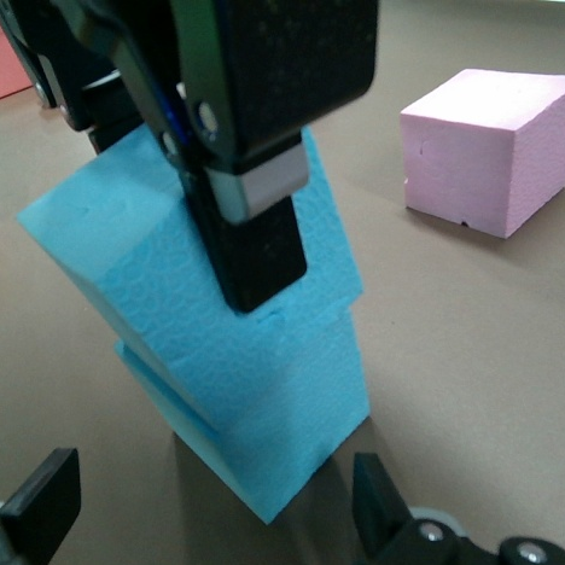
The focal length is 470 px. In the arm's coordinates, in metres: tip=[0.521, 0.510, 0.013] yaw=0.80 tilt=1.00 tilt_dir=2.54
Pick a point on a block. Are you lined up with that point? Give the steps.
Block: pixel (488, 138)
Going straight down, the gripper lands at: (220, 461)
Offset right in the picture ≈ 0.138 m
Offset up in the picture ≈ 0.128 m
Picture right, in the arm's axes = (cos(yaw), sin(yaw)) = (cos(0.80), sin(0.80)) = (0.697, 0.717)
Picture up, in the arm's axes = (-sin(yaw), cos(yaw)) = (-0.717, 0.697)
Move = offset right × picture right + offset up × picture up = 0.138 × (0.697, 0.717) + 0.128 × (-0.717, 0.697) = (0.004, 0.188) m
Goal = tip + move = (0.521, 0.510) + (0.004, 0.188) = (0.525, 0.698) m
Distance to move = √(0.004² + 0.188²) = 0.188 m
Lined up (within 0.02 m)? 0.188 ≥ 0.02, so no
